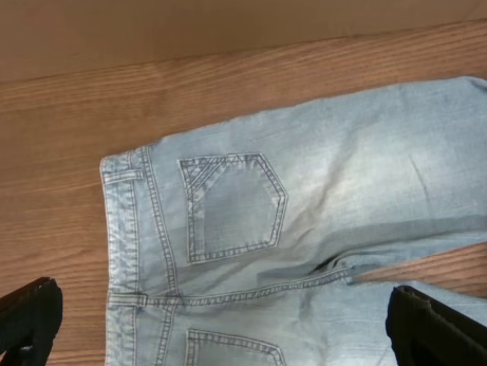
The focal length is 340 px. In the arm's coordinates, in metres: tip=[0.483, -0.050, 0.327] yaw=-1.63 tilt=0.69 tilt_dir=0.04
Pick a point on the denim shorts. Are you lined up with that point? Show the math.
Denim shorts: at (308, 193)
Where the gripper would land if it went straight down: (250, 267)
Gap right in the picture ~ 0.074 m
Gap up in the picture ~ 0.091 m
Picture right, in the arm's axes = (cos(yaw), sin(yaw)) = (cos(-1.63), sin(-1.63)) = (-0.059, -0.998)
Picture up, in the arm's axes = (-sin(yaw), cos(yaw)) = (0.998, -0.059)
Move = gap right * picture right + gap up * picture up = 0.074 * (-0.059, -0.998) + 0.091 * (0.998, -0.059) = (0.086, -0.079) m
Goal = tip + move = (0.483, -0.050) + (0.086, -0.079) = (0.569, -0.129) m
Distance to move = sqrt(0.086**2 + (-0.079)**2) = 0.117 m
Lined up (within 0.02 m)? 0.117 >= 0.02, so no
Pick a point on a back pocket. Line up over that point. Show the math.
Back pocket: at (237, 195)
Where the gripper would land if it went straight down: (250, 267)
Gap right in the picture ~ -0.015 m
Gap up in the picture ~ 0.088 m
Picture right, in the arm's axes = (cos(yaw), sin(yaw)) = (cos(-1.63), sin(-1.63)) = (-0.059, -0.998)
Picture up, in the arm's axes = (-sin(yaw), cos(yaw)) = (0.998, -0.059)
Move = gap right * picture right + gap up * picture up = -0.015 * (-0.059, -0.998) + 0.088 * (0.998, -0.059) = (0.089, 0.010) m
Goal = tip + move = (0.483, -0.050) + (0.089, 0.010) = (0.572, -0.040) m
Distance to move = sqrt(0.089**2 + 0.010**2) = 0.090 m
Lined up already (within 0.02 m)? 0.090 >= 0.02, so no
